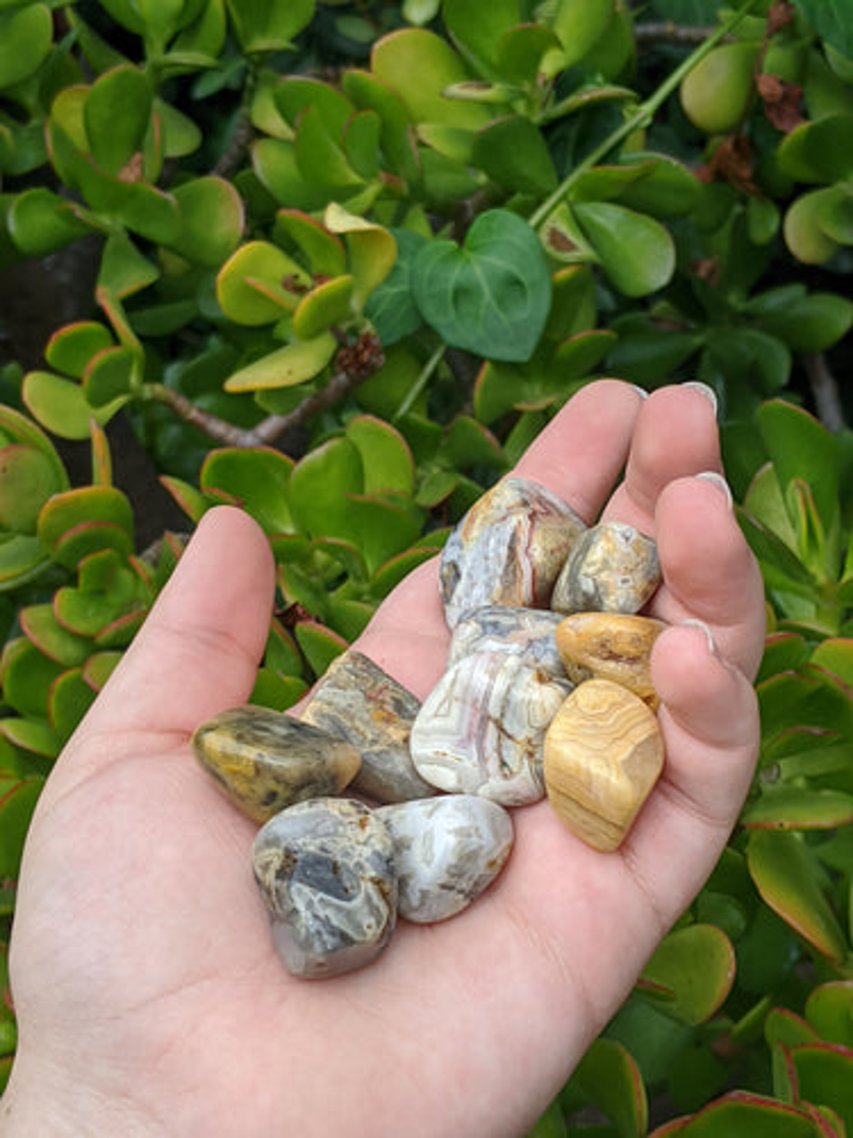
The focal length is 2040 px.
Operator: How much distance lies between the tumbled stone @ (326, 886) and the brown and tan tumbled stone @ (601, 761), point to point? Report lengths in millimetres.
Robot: 42 millimetres
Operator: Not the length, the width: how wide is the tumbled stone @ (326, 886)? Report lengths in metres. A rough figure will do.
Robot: 0.02 metres
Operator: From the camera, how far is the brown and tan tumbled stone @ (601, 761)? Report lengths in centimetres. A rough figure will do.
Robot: 28 centimetres
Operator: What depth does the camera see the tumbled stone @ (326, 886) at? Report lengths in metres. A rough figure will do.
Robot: 0.28 metres
